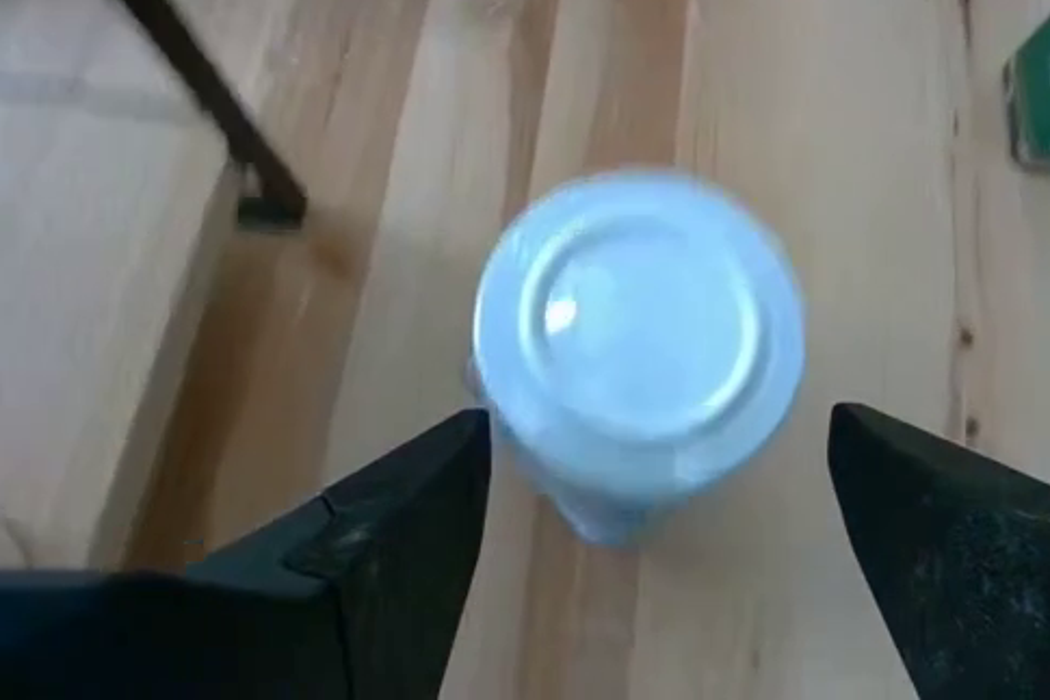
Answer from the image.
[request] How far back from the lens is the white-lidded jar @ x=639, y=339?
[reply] Roughly 9.2 centimeters from the viewpoint.
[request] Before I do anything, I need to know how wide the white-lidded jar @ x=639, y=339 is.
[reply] Somewhere near 4.7 centimeters.
